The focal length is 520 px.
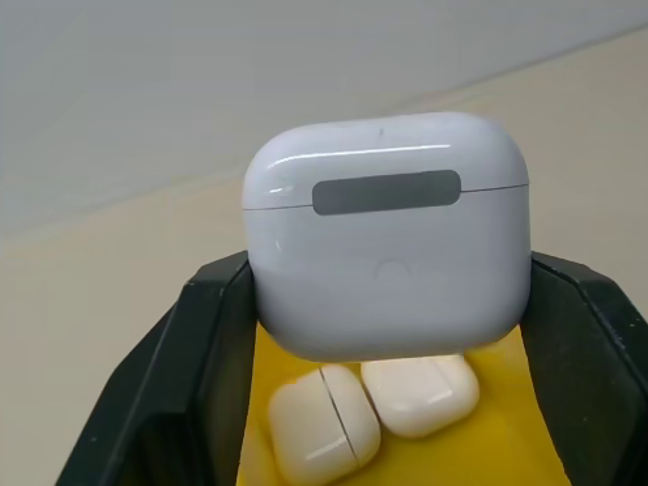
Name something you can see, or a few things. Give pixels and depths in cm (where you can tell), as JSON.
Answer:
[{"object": "lidded white case", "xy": [386, 234], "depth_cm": 8.5}, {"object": "bin", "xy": [470, 473]}]

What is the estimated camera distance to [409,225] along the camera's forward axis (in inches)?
3.33

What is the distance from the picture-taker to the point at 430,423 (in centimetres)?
20.1

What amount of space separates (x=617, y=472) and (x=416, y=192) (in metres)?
0.048

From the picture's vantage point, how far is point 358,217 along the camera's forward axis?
0.279 ft

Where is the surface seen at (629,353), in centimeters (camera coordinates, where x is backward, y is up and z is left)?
(-6.2, -1.4, -3.8)

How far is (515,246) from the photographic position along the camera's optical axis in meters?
0.085

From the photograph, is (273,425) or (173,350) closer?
(173,350)

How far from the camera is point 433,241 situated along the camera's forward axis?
3.34 inches

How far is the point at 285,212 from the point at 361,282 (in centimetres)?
1.7

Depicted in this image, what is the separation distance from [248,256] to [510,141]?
0.160 feet

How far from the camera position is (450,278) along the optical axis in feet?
0.281

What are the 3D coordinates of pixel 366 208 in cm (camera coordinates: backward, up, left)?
(-8.5, 0.6, -0.7)

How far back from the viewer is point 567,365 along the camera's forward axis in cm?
7.5

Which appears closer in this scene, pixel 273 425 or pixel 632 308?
pixel 632 308

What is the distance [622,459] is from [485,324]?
29 millimetres

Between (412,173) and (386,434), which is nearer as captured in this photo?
(412,173)

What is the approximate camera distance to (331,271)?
87 millimetres
